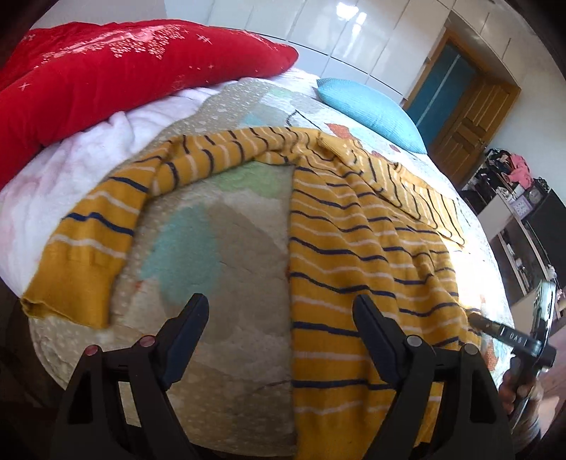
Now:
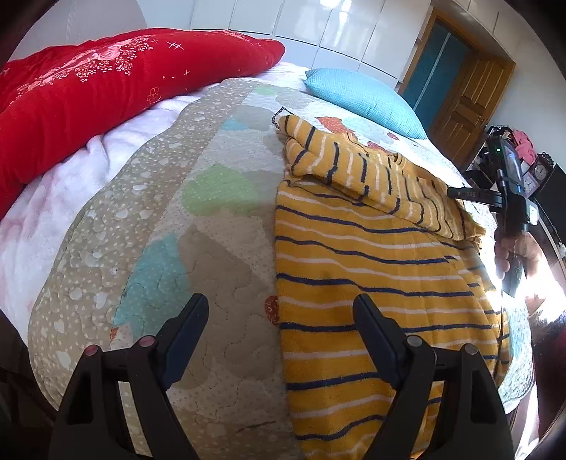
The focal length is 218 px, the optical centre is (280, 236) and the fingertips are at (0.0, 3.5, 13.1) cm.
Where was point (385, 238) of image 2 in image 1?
[382, 225]
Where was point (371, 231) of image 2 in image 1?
[371, 219]
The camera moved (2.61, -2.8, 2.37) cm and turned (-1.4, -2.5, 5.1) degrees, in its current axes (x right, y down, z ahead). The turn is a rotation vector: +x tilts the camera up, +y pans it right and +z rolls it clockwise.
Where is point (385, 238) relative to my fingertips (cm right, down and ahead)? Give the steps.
Match in image 1: (382, 225)
Lens distortion: too large to triangulate
Estimated depth ≈ 22.9 cm
Right of the camera ≈ 11.9 cm
Down from the camera ≈ 0.2 cm
From the fingertips = (right, down, depth) - fingertips = (11.9, 0.2, 22.9) - (0.0, 3.5, 13.1) = (11.9, -3.3, 9.8) cm
If I closed now, would that point be between the fingertips? no
